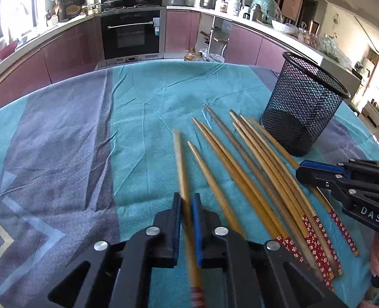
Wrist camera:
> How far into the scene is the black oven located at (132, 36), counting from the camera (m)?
1.690
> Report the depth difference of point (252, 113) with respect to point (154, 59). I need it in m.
-1.834
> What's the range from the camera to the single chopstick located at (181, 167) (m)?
0.146
